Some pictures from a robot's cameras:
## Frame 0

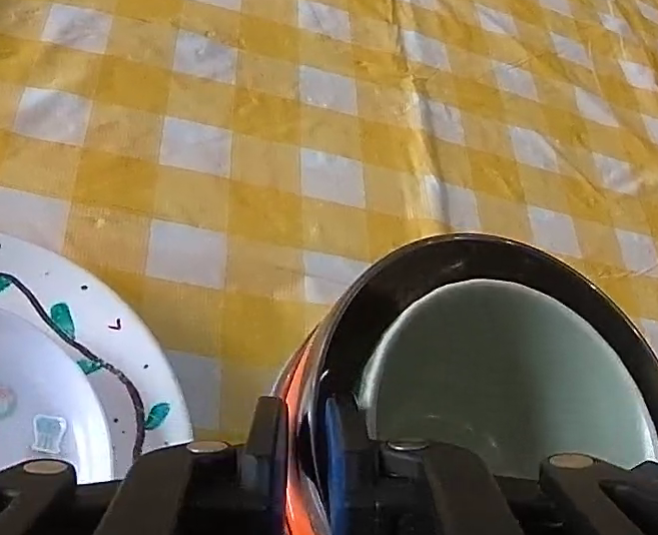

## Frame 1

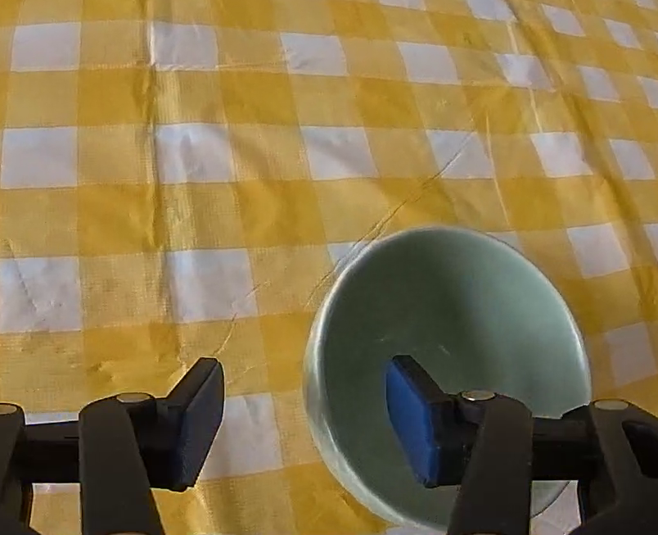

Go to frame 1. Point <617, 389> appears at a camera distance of 26 centimeters.
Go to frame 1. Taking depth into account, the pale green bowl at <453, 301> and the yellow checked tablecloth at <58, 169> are 15 centimeters apart.
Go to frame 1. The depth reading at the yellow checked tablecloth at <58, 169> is 21 centimeters.
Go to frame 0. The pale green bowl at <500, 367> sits 18 centimeters from the camera.
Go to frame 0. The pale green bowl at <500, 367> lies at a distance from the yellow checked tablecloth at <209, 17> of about 23 centimeters.
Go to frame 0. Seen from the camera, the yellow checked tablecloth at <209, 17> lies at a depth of 34 centimeters.
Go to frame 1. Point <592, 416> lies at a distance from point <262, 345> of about 14 centimeters.
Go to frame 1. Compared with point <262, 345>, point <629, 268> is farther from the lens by 7 centimeters.
